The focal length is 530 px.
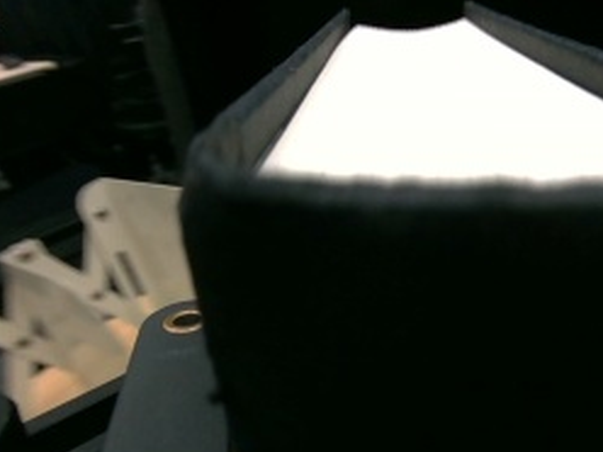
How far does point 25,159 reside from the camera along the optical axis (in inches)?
74.82

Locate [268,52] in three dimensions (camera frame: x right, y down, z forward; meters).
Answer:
(-0.079, -0.452, 1.413)

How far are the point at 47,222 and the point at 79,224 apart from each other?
0.243ft

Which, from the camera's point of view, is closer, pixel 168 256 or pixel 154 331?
pixel 154 331

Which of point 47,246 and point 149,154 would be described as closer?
point 47,246

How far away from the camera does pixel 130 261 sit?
0.416 meters

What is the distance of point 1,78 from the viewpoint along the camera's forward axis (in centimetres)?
136.4

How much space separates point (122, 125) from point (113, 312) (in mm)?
1501

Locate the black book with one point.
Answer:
(504, 319)

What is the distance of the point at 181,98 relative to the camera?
4.673ft

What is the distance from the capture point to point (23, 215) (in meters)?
1.518

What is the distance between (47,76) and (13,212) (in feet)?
1.325

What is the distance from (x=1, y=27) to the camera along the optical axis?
1932 mm

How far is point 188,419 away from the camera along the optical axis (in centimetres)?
6.4

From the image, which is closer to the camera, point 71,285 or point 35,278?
point 35,278

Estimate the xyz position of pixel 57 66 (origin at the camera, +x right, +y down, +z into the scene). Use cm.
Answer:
(-59.0, -39.0, 140.9)

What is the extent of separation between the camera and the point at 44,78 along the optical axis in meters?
1.376

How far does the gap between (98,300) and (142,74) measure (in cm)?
155.6
